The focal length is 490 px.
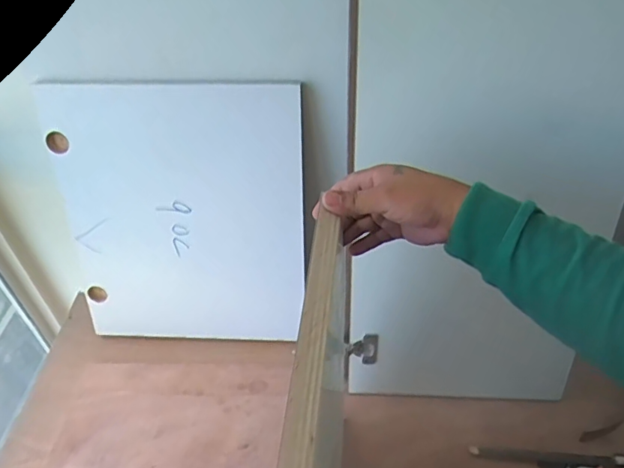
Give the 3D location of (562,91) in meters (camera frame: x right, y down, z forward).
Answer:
(0.276, -0.156, 0.536)

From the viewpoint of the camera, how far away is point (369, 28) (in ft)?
1.703

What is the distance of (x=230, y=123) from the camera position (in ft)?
2.338

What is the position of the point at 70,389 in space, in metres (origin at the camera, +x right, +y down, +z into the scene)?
(-0.420, 0.270, 0.846)

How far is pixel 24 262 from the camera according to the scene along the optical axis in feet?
3.453

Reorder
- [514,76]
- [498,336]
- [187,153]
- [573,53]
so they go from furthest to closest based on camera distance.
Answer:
[187,153] → [498,336] → [514,76] → [573,53]

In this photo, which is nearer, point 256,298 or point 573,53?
point 573,53

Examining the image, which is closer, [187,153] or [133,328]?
[187,153]

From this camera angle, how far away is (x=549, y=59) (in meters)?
0.446

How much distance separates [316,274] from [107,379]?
0.613 m

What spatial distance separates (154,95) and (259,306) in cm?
39.2

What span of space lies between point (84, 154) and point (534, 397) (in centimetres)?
80.6

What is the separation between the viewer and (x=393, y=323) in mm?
723

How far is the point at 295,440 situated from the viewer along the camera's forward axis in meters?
0.304

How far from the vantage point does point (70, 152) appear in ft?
2.509

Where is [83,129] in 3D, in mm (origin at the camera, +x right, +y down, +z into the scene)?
(-351, -161, 749)

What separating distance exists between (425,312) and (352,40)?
0.371m

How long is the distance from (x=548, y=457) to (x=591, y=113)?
0.503 m

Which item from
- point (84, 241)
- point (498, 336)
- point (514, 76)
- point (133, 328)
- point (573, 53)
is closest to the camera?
point (573, 53)

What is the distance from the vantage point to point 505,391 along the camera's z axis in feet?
2.512

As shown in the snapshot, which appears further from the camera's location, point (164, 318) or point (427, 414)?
point (164, 318)

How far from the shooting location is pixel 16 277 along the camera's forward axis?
106.4 cm

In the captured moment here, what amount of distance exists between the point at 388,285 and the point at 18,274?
0.843 metres
